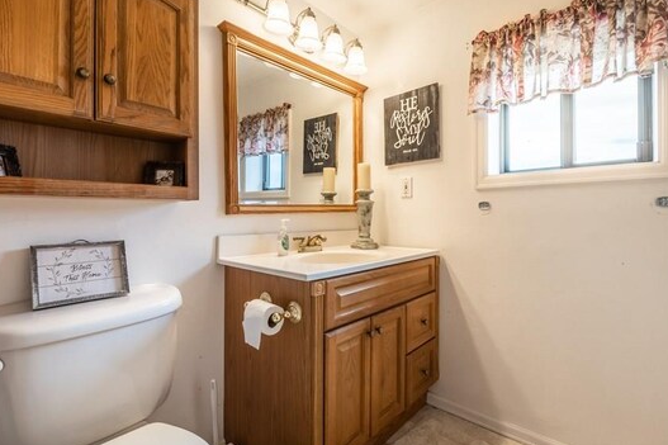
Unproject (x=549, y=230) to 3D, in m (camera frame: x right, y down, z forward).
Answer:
(0.97, 0.03, 1.46)

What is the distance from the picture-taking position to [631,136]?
1318mm

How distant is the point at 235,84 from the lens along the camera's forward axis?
1445 mm

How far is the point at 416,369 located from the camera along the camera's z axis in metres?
1.61

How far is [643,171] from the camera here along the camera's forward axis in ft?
4.03

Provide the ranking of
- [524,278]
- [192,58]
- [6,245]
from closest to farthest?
1. [6,245]
2. [192,58]
3. [524,278]

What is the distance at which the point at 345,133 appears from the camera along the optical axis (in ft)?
6.66

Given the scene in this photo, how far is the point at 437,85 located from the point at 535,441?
182 centimetres

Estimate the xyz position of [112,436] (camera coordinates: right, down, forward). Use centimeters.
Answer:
(-67, 65, 99)

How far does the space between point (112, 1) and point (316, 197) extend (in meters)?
1.16

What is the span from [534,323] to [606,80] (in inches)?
41.7

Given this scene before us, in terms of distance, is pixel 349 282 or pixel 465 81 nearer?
pixel 349 282

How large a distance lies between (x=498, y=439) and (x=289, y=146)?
1.77 meters

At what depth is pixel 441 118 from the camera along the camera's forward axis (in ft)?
5.89

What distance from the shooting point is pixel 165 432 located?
3.03 ft

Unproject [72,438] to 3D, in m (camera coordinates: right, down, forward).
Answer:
(-0.72, 0.59, 0.91)

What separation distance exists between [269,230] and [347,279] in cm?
56

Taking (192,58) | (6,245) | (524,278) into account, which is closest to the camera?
(6,245)

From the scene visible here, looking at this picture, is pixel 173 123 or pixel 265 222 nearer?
pixel 173 123

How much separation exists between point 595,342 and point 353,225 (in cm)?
131

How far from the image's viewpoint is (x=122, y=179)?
1193 millimetres

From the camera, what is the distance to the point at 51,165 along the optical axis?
1.05 m
